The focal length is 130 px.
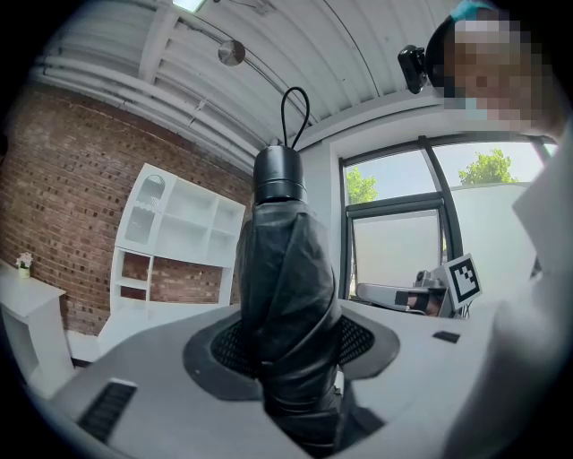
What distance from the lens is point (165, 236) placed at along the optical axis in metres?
0.944

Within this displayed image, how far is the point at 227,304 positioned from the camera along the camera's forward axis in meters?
1.109

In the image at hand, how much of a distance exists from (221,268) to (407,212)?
1932 millimetres

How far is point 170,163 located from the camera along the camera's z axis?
103.4 centimetres

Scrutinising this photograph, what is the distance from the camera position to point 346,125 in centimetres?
108.6

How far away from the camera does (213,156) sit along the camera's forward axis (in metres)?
1.408

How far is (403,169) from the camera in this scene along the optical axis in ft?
3.304

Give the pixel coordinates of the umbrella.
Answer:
[285,295]

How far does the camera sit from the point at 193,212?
1.162 meters

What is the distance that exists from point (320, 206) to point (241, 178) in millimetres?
1196

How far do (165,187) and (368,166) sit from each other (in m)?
1.898

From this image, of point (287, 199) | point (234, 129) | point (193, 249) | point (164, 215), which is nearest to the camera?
point (287, 199)

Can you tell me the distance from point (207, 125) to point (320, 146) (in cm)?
123.0

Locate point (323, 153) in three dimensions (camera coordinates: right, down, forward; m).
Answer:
(0.356, -0.791, 1.248)

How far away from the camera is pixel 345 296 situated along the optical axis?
1.013m

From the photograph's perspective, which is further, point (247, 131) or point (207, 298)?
point (247, 131)

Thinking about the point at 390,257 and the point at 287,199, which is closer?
the point at 287,199

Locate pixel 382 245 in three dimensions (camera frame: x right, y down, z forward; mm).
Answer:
(825, 124, 1046)
